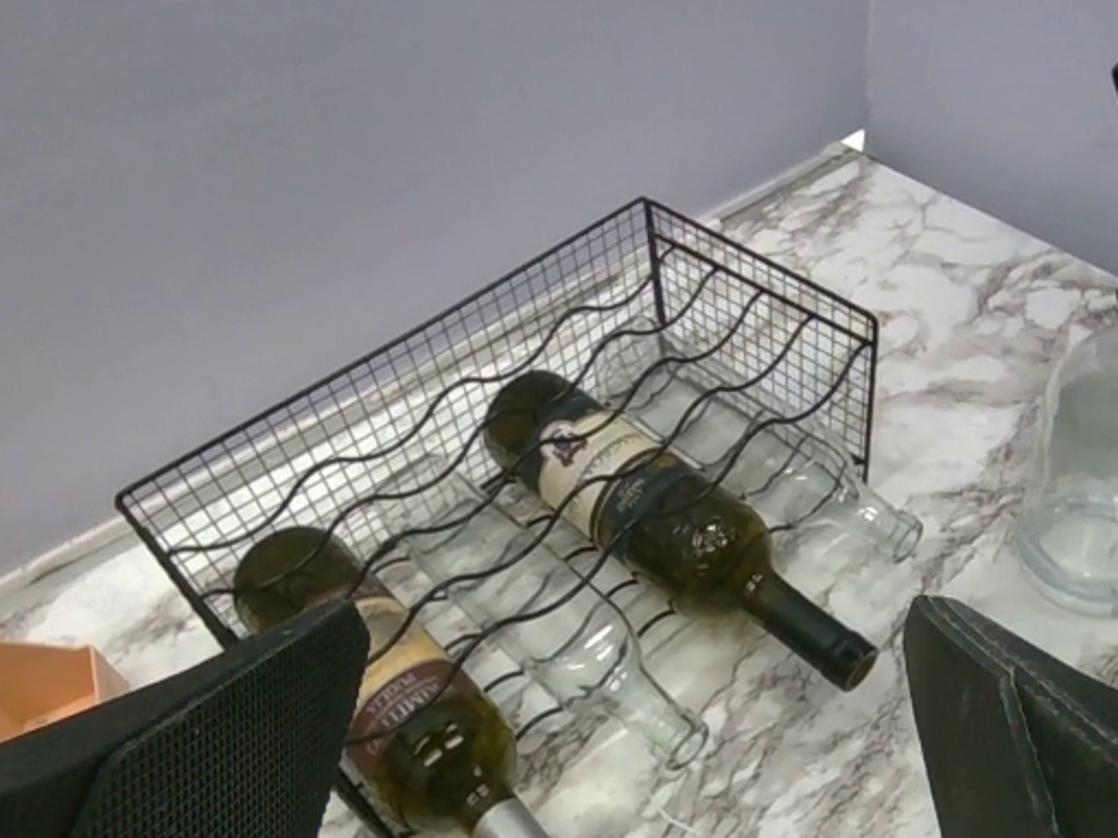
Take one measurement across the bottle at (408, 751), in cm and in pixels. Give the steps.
Physical span ~ 6.8 cm
Opposite edges: (370, 786), (478, 690)
Span in the image = sqrt((478 - 370)**2 + (786 - 690)**2) = 144 px
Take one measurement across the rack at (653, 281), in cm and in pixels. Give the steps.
Physical span ~ 57.5 cm
Opposite edges: (119, 507), (856, 307)
Span in the image = sqrt((856 - 119)**2 + (507 - 307)**2) = 764 px
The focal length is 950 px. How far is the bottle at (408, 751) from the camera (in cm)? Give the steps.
Depth = focal length * physical span / span in the image = 950 * 6.8 / 144 = 44.9 cm
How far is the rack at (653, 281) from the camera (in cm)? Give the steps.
Depth = focal length * physical span / span in the image = 950 * 57.5 / 764 = 71.5 cm
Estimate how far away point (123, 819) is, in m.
0.084
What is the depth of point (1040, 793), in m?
0.097
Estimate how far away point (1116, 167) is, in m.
0.781
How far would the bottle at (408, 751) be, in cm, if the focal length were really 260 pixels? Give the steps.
Depth = focal length * physical span / span in the image = 260 * 6.8 / 144 = 12.3 cm
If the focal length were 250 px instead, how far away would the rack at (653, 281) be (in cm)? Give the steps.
Depth = focal length * physical span / span in the image = 250 * 57.5 / 764 = 18.8 cm
